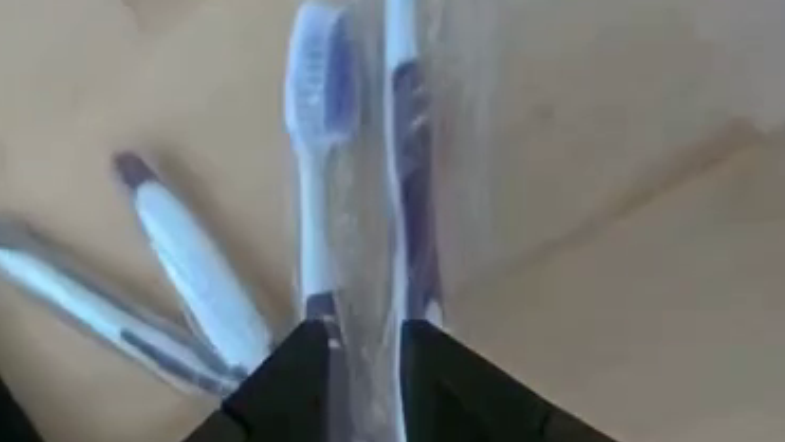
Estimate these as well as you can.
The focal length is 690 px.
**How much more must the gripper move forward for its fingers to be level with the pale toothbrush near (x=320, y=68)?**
2.1 in

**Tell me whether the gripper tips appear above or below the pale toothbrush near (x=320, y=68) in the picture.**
below

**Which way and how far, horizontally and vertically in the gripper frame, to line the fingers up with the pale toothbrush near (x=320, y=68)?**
left by 0.2 in, up by 1.4 in

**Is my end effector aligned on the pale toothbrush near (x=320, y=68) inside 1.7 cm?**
no

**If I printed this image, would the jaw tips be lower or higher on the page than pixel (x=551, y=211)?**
lower

